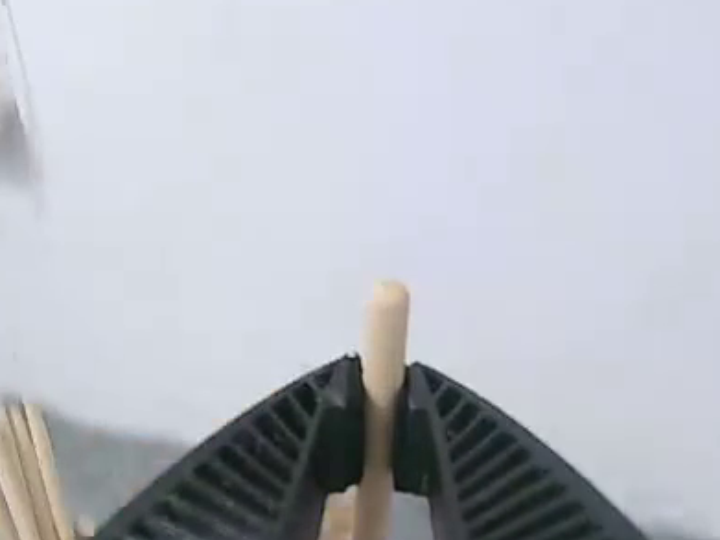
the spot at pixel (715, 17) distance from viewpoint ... 399 mm
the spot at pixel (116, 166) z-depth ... 614 mm
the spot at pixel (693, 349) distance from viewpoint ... 472 mm
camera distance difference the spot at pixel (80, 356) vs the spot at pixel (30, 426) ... 374 mm
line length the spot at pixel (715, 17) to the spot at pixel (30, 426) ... 362 mm
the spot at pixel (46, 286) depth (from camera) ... 695 mm
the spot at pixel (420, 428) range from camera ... 115 mm
